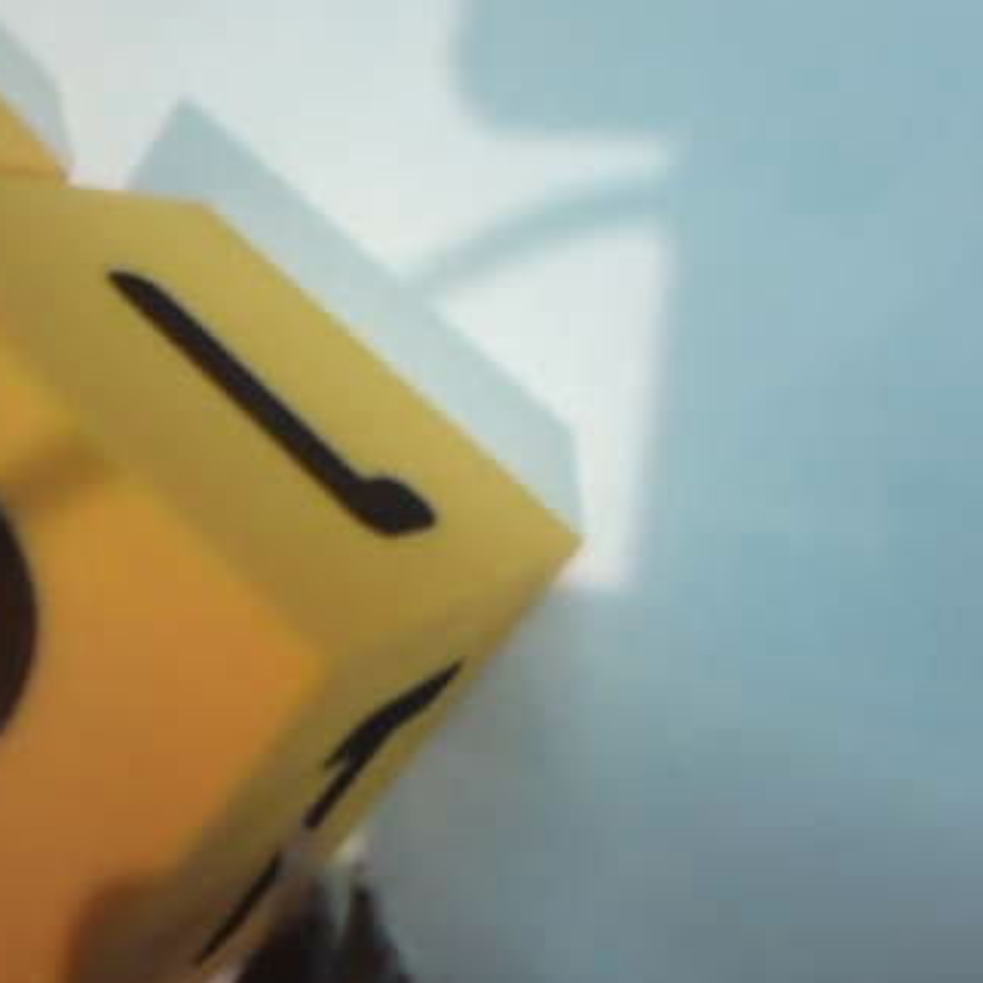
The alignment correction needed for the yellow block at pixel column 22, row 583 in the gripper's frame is 2 centimeters left and 3 centimeters up.
